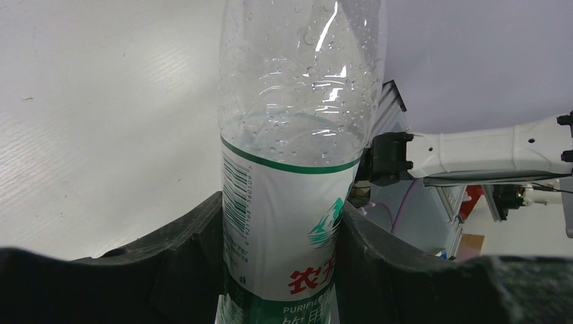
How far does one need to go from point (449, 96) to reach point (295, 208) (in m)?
0.754

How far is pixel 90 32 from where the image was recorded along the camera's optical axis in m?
0.327

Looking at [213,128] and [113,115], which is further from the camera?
[213,128]

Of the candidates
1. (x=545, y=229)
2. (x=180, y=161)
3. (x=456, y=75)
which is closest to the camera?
(x=180, y=161)

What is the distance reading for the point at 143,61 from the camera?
36.2 cm

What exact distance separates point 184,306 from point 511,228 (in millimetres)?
2667

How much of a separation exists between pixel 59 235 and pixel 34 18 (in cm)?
22.2

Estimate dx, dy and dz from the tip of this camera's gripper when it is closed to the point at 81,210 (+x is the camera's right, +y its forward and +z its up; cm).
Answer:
(-21.6, 15.7, -3.1)

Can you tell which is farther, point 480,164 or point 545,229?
point 545,229

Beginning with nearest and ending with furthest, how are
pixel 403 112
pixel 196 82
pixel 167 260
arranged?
1. pixel 167 260
2. pixel 196 82
3. pixel 403 112

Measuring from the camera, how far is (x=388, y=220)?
688mm

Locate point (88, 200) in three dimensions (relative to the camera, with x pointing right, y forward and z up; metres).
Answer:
(-0.216, 0.311, -0.038)

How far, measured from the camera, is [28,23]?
0.960 ft

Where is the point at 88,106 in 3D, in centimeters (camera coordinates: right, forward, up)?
(-22.2, 31.9, 6.4)

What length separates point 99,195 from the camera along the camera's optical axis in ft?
1.042

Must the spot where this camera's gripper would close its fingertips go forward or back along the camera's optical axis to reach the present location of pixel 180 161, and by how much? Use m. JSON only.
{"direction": "forward", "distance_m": 0.231}

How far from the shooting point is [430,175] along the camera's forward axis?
470 mm

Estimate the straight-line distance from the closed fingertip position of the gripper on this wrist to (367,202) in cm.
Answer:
50.6

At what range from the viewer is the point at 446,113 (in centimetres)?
75.0

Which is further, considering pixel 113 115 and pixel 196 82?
pixel 196 82

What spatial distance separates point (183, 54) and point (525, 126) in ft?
1.528

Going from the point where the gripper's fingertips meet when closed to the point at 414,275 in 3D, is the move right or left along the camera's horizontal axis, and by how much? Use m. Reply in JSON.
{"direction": "right", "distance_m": 0.022}

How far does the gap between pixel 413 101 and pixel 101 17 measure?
2.289ft

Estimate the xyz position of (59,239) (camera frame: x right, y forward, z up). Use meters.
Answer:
(-0.232, 0.292, -0.074)

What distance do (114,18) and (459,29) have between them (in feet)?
2.091

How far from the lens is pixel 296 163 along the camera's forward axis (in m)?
0.094

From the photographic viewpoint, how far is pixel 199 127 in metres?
0.403
